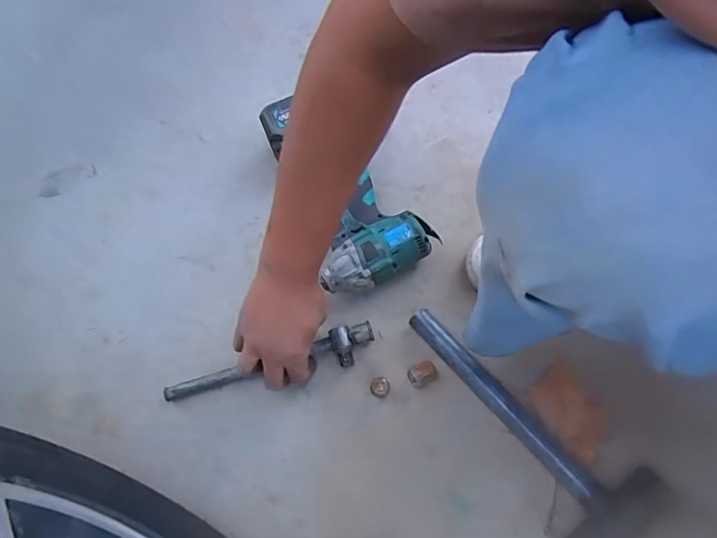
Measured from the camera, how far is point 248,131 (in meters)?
0.661

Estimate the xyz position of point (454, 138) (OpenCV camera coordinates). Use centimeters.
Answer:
(12.8, -17.3, 65.5)

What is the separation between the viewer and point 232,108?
0.686 metres

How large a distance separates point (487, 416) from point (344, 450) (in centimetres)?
15.8

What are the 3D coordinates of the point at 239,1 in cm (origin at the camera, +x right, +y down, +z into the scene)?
(-18.5, -41.4, 76.4)

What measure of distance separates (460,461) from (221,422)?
0.860 ft

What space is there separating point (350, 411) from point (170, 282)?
267mm

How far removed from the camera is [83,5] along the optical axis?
727mm

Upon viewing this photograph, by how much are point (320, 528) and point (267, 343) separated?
0.197 metres

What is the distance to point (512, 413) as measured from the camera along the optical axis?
50.4 centimetres

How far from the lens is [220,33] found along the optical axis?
724 millimetres

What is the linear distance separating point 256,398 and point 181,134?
1.229ft

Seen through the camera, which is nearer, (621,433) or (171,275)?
(621,433)

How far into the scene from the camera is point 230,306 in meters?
0.584

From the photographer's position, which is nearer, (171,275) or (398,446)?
(398,446)

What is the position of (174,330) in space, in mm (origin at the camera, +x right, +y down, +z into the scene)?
(-214, 71, 577)

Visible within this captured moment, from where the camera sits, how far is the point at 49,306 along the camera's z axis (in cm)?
59.3

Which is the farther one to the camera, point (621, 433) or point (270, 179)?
point (270, 179)

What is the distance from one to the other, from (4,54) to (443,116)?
636mm

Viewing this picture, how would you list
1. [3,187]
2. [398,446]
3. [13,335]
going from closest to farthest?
[398,446] → [13,335] → [3,187]

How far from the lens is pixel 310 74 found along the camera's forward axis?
34.2 cm

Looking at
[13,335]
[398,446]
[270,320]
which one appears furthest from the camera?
[13,335]

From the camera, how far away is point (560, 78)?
19.8cm
